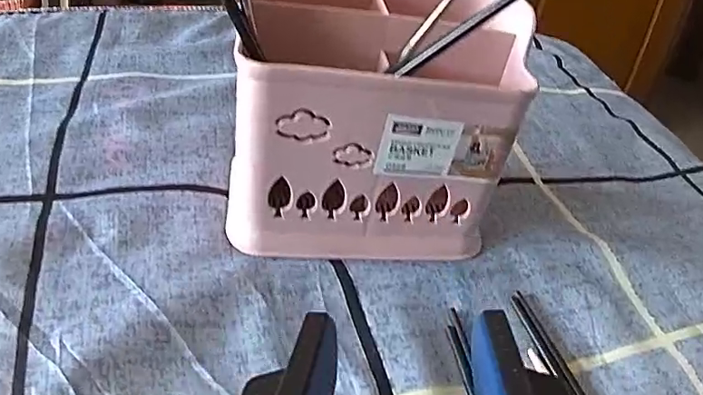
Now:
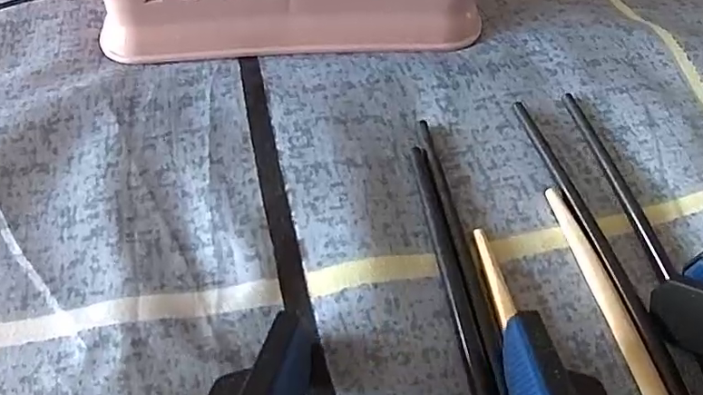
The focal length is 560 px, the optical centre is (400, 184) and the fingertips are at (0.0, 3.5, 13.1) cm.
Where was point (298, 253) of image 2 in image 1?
[389, 385]
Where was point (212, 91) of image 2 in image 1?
[320, 284]
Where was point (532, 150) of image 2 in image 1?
[519, 324]
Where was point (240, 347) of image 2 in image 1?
out of view
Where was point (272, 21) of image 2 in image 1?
[353, 238]
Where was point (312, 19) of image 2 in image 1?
[378, 238]
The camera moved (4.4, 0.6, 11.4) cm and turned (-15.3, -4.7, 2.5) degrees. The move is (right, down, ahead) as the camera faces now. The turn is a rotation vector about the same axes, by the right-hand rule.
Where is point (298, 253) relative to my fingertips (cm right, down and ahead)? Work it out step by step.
Match in image 1: (389, 385)
Lens distortion: small
Without the rotation = (389, 385) rotated by (15.3, 4.7, -2.5) degrees = (440, 227)
Disparity in x = 440 - 298 = 142 px
Pixels from centre = 440 - 400 = 40 px
Depth = (focal length × move right - pixels from centre × move ahead) / disparity = (560 × 4.4 - 40 × 11.4) / 142 = (2464 - 456) / 142 = 2008 / 142 = 14.1 cm
Right of the camera = (x - centre x) × depth / focal length = (298 - 400) × 14.1 / 560 = -2.6 cm
Down from the camera = (y - centre y) × depth / focal length = (253 - 184) × 14.1 / 560 = 1.7 cm
Offset = (right, down, depth) - fingertips = (-2.6, 1.7, 14.1) - (0.0, 3.5, 13.1) = (-2.6, -1.8, 1.0) cm
Is that point where the fingertips would close? maybe
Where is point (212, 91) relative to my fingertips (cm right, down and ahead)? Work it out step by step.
Match in image 1: (320, 284)
Lens distortion: small
Without the rotation = (320, 284) rotated by (15.3, 4.7, -2.5) degrees = (368, 135)
Disparity in x = 368 - 212 = 156 px
Pixels from centre = 368 - 400 = -32 px
Depth = (focal length × move right - pixels from centre × move ahead) / disparity = (560 × 4.4 - (-32) × 11.4) / 156 = (2464 - (-364.8)) / 156 = 2828.8 / 156 = 18.1 cm
Right of the camera ≈ -6.4 cm
Down from the camera ≈ -3.2 cm
Offset = (right, down, depth) - fingertips = (-6.4, -3.2, 18.1) - (0.0, 3.5, 13.1) = (-6.4, -6.7, 5.0) cm
Is that point where the fingertips would close? no
